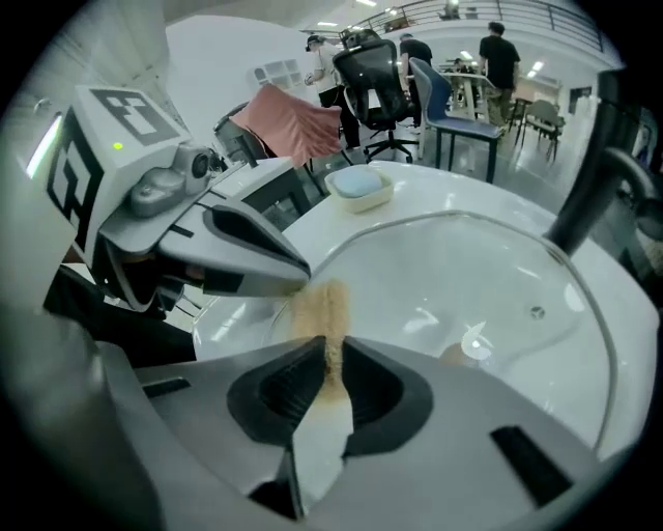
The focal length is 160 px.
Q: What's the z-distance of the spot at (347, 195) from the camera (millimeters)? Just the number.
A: 191
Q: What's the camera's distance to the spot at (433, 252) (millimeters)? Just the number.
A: 149
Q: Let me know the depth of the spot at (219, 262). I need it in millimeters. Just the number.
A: 74
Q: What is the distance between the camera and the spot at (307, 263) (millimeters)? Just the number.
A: 129
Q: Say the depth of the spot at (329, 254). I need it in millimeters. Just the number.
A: 156
